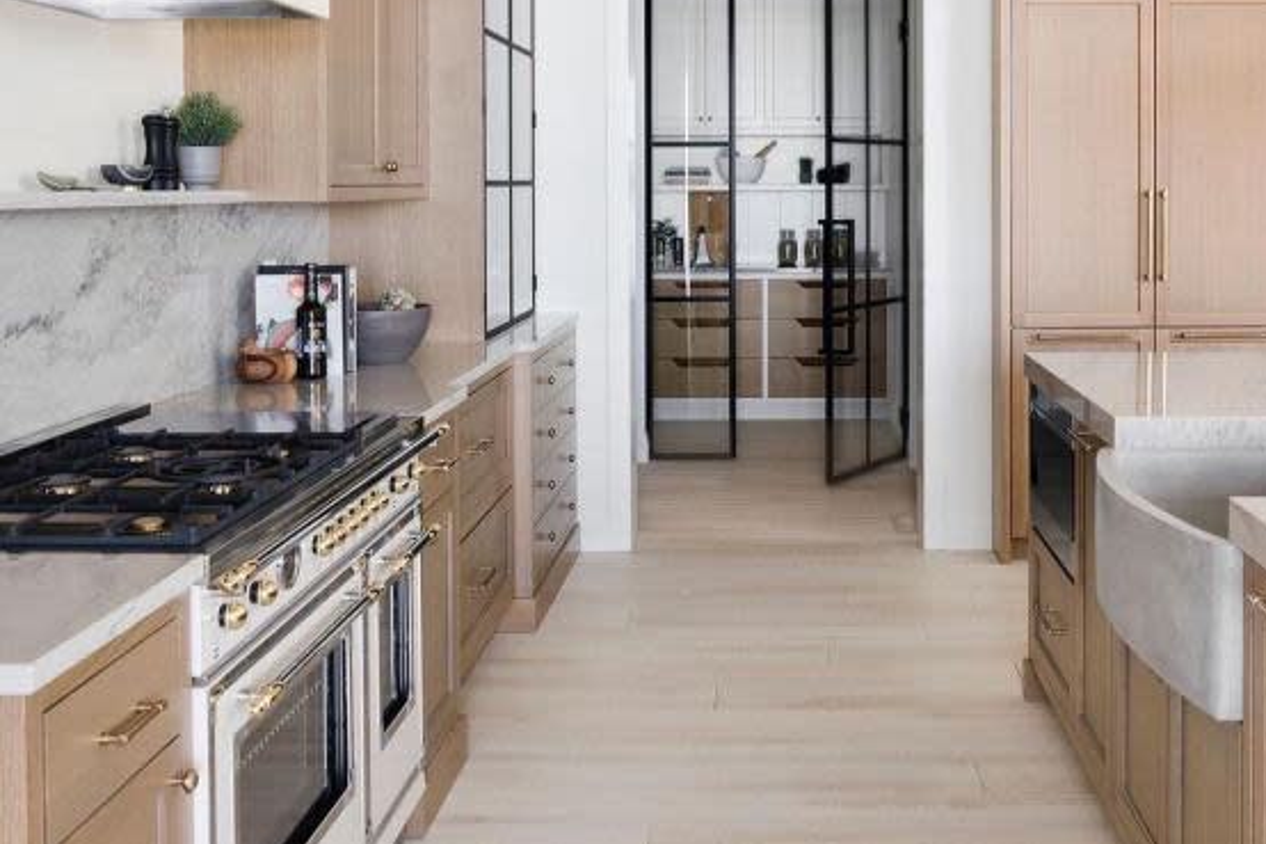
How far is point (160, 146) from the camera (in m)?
3.299
